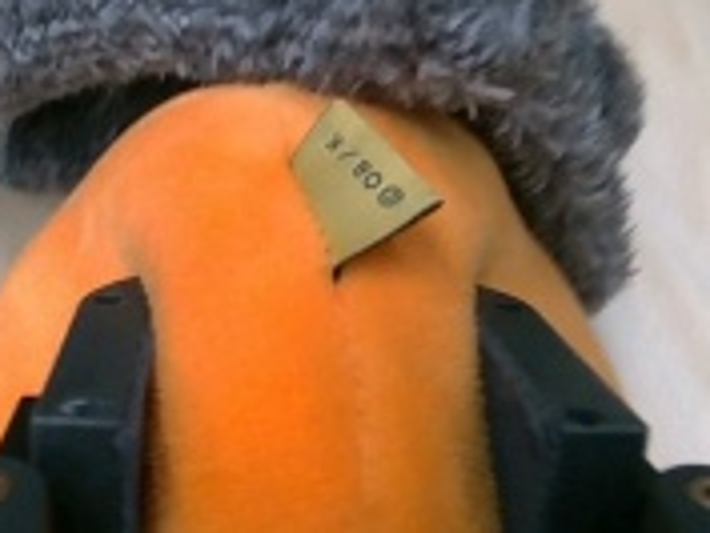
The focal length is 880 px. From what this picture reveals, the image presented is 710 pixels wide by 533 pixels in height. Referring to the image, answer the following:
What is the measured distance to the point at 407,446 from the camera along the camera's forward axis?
77 millimetres

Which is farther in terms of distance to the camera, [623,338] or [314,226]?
[623,338]

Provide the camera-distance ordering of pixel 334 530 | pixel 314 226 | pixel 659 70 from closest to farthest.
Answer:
pixel 334 530 → pixel 314 226 → pixel 659 70

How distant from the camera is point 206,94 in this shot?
0.11 metres

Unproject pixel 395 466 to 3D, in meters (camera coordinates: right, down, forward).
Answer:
(0.003, 0.017, 0.076)

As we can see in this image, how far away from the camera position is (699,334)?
0.22 meters

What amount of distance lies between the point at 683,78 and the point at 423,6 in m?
0.18

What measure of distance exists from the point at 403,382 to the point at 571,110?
0.196 feet

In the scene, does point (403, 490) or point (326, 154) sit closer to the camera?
point (403, 490)

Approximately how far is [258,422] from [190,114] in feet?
0.17

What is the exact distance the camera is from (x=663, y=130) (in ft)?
0.81

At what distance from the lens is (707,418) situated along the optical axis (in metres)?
0.21

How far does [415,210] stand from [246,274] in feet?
0.05

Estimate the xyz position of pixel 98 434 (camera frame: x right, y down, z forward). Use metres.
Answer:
(-0.020, 0.013, 0.065)

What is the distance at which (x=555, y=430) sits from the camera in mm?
71

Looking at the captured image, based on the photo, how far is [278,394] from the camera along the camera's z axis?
76mm

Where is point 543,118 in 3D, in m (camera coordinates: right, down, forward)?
(0.024, -0.019, 0.120)

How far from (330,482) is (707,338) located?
0.560 feet

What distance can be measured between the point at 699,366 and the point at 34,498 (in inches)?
7.38

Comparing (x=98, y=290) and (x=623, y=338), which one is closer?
(x=98, y=290)

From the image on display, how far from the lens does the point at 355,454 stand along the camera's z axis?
7.5 cm

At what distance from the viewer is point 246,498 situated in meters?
0.07

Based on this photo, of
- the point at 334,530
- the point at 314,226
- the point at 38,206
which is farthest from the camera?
the point at 38,206
